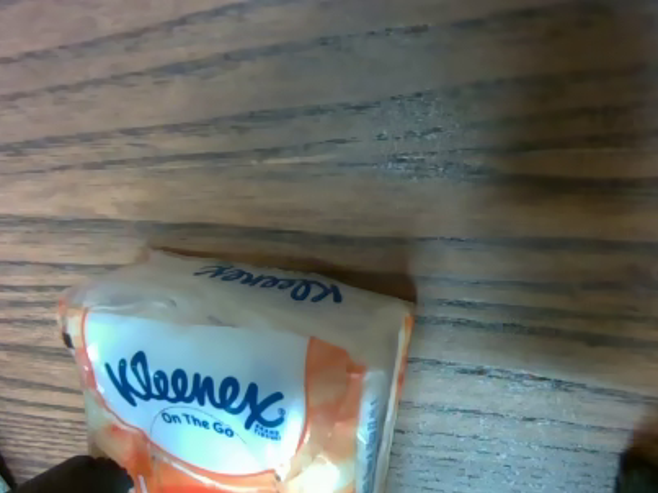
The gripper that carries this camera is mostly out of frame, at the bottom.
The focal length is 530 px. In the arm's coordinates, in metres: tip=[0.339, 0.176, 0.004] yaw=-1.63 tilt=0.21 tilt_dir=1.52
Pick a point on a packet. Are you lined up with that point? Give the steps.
Packet: pixel (239, 358)
Spot straight below the gripper: (366, 485)
Offset right in the image ≈ -0.017 m
Offset up in the image ≈ 0.030 m
Image right, in the arm's axes = (cos(yaw), sin(yaw)) = (cos(-1.63), sin(-1.63)) = (-0.059, -0.998)
Image up, in the arm's axes = (-sin(yaw), cos(yaw)) = (0.998, -0.059)
Move = offset right · image right + offset up · image up = -0.017 · (-0.059, -0.998) + 0.030 · (0.998, -0.059) = (0.031, 0.015) m
Goal = tip + move = (0.339, 0.176) + (0.031, 0.015) = (0.370, 0.191) m
Length of the move = √(0.031² + 0.015²) = 0.034 m
Lined up (within 0.02 m)? 0.034 ≥ 0.02, so no
